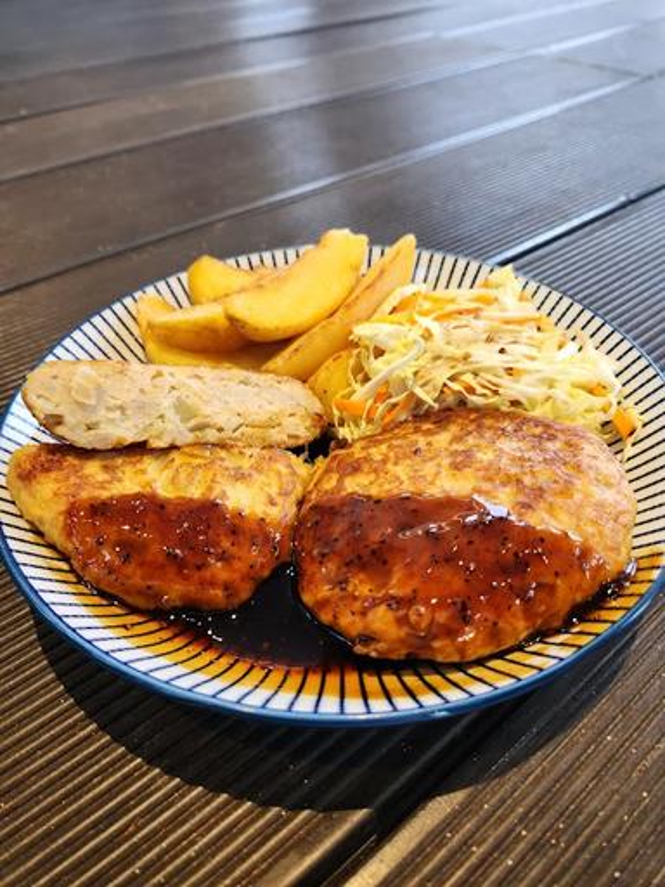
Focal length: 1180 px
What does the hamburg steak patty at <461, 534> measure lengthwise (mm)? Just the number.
106
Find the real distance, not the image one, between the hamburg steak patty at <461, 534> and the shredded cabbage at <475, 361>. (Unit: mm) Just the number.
119
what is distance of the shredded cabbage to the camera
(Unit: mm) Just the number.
464
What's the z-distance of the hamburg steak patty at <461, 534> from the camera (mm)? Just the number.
363
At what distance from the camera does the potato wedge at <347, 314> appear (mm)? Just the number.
468
